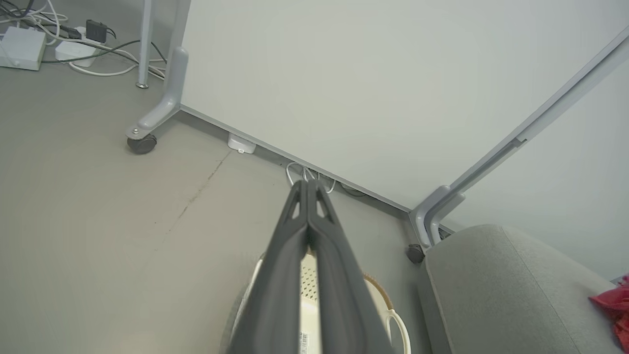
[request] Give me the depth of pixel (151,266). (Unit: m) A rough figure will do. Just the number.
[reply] 0.46
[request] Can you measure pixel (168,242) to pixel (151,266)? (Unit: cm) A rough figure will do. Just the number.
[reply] 6
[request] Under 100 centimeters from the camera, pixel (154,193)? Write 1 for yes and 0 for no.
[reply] 1
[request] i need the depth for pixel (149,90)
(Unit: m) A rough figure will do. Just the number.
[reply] 0.84
